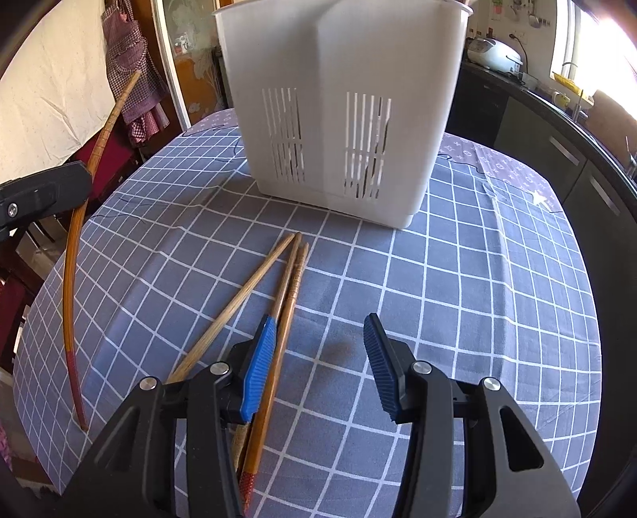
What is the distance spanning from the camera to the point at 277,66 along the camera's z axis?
10.3 cm

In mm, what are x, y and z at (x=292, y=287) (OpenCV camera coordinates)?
(-15, 15, 147)

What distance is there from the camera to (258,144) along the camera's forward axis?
15.9 cm

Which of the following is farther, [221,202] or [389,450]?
[221,202]

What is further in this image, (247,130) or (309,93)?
(247,130)

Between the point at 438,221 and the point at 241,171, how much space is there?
0.619 ft

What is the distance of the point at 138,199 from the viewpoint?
0.222 m

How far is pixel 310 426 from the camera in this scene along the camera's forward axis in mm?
103

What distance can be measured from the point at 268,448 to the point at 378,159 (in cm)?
17.1

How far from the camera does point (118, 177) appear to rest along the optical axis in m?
0.929

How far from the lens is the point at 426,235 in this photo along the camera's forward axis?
172 mm

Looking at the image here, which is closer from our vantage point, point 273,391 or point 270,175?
point 273,391

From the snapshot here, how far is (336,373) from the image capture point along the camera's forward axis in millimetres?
120

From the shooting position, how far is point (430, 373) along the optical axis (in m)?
0.072

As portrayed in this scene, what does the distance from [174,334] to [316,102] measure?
164mm

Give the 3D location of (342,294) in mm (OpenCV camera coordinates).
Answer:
(15, 19, 146)

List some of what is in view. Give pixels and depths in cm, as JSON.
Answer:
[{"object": "checked tablecloth", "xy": [458, 299], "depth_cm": 13.9}, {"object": "holder", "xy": [339, 120], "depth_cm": 12.2}]

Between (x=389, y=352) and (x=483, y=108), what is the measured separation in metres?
1.097
